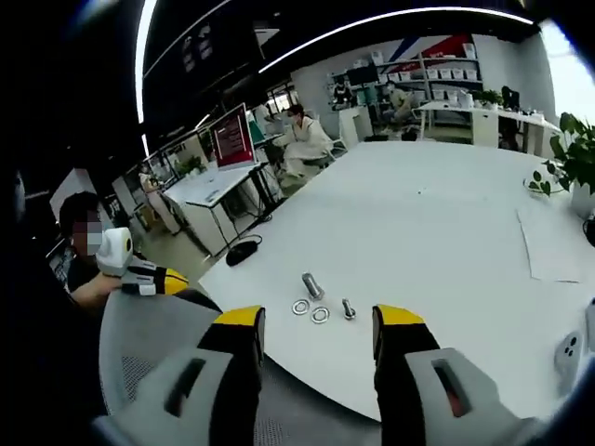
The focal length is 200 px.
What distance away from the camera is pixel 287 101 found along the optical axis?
4.90 meters

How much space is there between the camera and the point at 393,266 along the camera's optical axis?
0.38 meters

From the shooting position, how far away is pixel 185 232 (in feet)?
10.03

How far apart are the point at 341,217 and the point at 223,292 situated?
1.317 feet

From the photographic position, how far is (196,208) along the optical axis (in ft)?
5.85

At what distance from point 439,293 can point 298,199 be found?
601 mm

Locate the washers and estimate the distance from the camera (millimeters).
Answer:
(301, 308), 370 millimeters

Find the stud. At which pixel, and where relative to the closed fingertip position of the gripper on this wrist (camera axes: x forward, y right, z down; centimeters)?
(310, 285), offset (22.3, -1.3, 6.4)

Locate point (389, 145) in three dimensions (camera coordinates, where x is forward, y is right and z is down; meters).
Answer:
(1.008, 0.441, -0.437)

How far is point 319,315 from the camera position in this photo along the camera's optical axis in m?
0.34

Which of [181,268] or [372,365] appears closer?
[372,365]

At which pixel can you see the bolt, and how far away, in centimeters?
(349,309), 30.4 centimeters

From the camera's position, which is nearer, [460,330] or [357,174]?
[460,330]

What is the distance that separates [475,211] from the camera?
1.320ft

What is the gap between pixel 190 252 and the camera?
93.32 inches

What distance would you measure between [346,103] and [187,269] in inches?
173.77

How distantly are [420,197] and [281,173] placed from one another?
254.9cm

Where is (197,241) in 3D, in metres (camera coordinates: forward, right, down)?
(2.594, -1.725, 0.296)

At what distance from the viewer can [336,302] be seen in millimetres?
357

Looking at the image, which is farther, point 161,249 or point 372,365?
point 161,249
